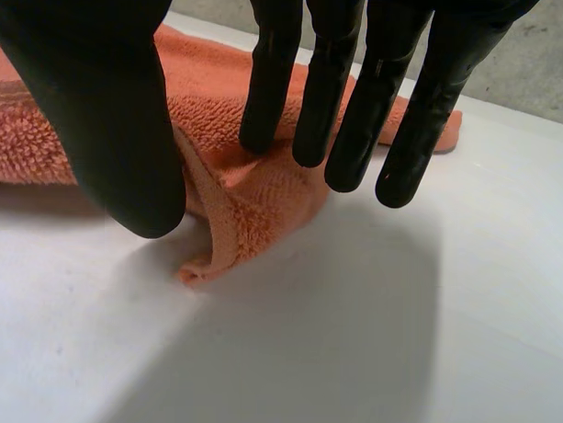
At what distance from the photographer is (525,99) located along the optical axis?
0.543 metres

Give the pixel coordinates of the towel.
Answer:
(254, 203)

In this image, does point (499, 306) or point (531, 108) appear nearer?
point (499, 306)

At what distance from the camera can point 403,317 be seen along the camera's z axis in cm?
20.8

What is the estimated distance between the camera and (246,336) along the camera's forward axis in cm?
18.6

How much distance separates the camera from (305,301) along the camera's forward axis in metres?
0.206

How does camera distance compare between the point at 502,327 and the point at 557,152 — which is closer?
the point at 502,327

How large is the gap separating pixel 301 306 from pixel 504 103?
20.88 inches

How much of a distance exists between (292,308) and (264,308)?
0.015 metres

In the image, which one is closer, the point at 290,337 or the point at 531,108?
the point at 290,337

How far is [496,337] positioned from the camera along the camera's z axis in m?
0.206

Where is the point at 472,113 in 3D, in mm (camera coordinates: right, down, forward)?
(257, -132, 485)

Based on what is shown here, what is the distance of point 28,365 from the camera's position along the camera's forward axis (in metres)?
0.161

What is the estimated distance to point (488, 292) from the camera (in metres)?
0.231

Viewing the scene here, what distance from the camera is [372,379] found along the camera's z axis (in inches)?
7.03

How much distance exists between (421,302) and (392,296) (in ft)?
0.058

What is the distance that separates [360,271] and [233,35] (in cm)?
54.7

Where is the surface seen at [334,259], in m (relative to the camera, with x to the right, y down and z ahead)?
(0.034, 0.031, 0.233)
